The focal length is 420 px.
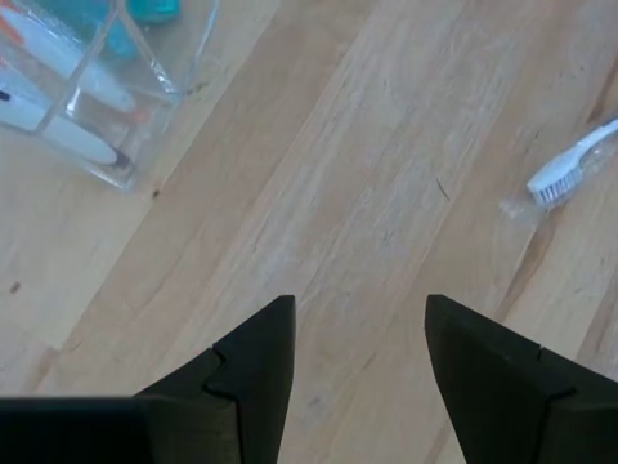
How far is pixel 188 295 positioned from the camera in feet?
0.703

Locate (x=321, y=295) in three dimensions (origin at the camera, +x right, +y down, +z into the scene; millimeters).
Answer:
(6, 33, 215)

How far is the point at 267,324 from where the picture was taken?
0.086 metres

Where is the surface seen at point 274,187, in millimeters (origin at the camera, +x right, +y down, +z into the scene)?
(-18, -24, 224)

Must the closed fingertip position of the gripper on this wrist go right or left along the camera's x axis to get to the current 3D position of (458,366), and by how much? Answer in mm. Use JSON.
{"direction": "right", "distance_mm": 18}

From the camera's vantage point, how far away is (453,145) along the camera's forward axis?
0.229 metres

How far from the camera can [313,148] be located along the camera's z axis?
228 millimetres

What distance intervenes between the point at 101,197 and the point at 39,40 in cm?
7.8

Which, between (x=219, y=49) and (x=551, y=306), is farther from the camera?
(x=219, y=49)

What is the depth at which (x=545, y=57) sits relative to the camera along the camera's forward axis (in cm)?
23.9

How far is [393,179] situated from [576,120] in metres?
0.112

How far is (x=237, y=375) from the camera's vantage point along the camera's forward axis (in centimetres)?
6.5

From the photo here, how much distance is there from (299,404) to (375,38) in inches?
8.05

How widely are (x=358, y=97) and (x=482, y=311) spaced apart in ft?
0.439

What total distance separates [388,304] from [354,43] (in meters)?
0.148

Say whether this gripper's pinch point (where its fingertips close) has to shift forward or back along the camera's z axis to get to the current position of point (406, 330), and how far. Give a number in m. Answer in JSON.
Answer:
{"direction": "forward", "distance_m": 0.104}

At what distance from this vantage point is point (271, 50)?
0.237 metres

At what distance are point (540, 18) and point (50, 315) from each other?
0.318 metres

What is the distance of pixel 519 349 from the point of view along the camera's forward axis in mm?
73

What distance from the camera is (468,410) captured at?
0.081 metres

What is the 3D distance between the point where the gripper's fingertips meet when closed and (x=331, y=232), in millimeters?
113

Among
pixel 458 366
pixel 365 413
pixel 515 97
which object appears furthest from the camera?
pixel 515 97

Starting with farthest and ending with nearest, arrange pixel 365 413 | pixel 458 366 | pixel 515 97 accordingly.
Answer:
1. pixel 515 97
2. pixel 365 413
3. pixel 458 366

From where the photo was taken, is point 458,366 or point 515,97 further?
point 515,97

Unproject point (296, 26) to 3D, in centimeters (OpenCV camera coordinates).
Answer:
(-0.7, -11.8, 24.0)

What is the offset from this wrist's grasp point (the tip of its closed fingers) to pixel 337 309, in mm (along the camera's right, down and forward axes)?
(2, 20, 105)
